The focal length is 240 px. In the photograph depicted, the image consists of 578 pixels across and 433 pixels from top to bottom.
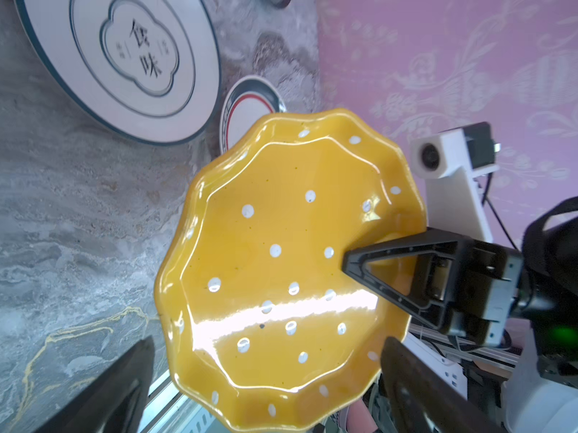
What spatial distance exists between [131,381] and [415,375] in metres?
0.09

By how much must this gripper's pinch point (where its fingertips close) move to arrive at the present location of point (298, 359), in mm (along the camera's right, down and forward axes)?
(15, 46, 82)

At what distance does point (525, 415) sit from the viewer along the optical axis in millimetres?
310

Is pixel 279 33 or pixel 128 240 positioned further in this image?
pixel 279 33

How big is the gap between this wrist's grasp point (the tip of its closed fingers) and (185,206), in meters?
0.07

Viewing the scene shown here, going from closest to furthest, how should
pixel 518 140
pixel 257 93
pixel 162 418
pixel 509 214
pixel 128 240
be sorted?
pixel 128 240, pixel 162 418, pixel 257 93, pixel 518 140, pixel 509 214

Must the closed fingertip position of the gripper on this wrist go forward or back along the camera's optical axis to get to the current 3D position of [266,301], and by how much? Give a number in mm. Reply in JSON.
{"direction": "forward", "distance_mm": 65}

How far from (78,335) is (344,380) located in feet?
0.75

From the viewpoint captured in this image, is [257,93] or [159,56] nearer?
[159,56]

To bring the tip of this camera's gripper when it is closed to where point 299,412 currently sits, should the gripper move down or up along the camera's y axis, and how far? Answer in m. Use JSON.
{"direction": "down", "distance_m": 0.078}

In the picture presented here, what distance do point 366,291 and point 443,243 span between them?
0.208 ft

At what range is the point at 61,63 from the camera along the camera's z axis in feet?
0.54

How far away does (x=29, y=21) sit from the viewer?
147mm

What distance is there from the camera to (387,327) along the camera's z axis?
0.678 feet

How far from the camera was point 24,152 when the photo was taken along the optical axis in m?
0.16

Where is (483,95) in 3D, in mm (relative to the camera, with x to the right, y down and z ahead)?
(368, -216, 498)

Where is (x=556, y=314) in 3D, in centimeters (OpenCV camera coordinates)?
(21.9, 7.5, 22.4)

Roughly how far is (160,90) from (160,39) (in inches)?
1.85

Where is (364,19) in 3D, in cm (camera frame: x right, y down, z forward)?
(16.2, -40.3, 54.3)

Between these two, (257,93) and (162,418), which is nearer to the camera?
(162,418)

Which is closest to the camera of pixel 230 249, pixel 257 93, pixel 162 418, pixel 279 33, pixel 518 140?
pixel 230 249

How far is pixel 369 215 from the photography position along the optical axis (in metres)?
0.19

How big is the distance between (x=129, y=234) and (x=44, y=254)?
0.214 feet

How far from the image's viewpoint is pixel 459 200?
0.20 meters

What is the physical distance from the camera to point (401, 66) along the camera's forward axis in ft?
1.77

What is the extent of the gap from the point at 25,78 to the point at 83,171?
0.07 metres

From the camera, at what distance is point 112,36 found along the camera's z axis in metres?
0.20
